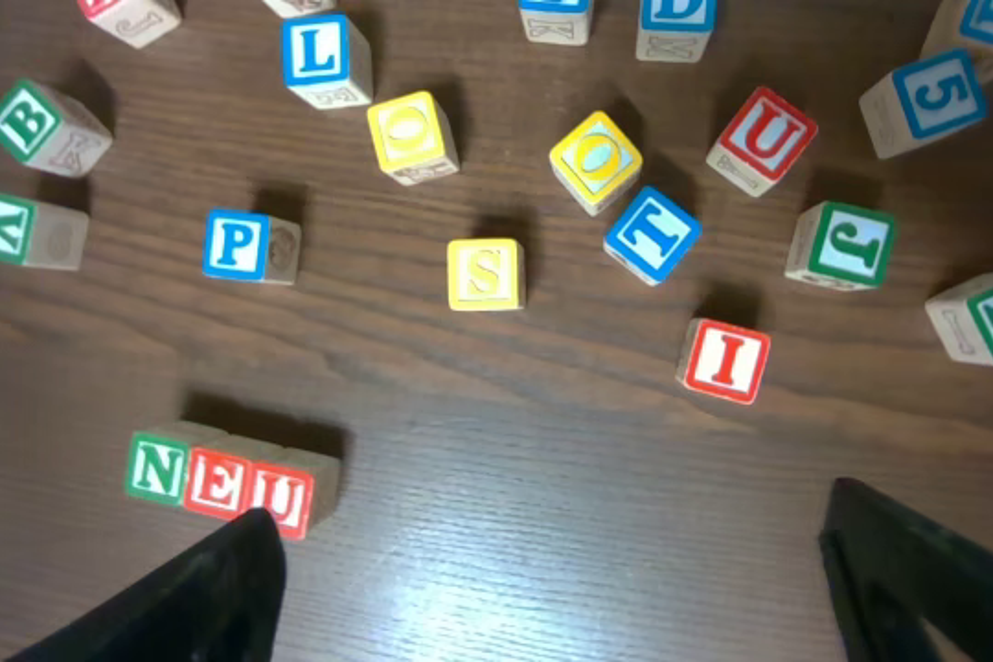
Checking: how far is the yellow-topped cube at (407, 120) from the wooden cube at (45, 127), in inches? Tell me briefly. -> Between the yellow-topped cube at (407, 120) and the wooden cube at (45, 127), the distance is 6.9 inches.
What is the depth value of the block at (767, 136), in inches? Tell me briefly. -> The block at (767, 136) is at a depth of 9.6 inches.
Tell me how wide the block at (767, 136) is. (Unit: inches) Tell me briefly. -> The block at (767, 136) has a width of 1.2 inches.
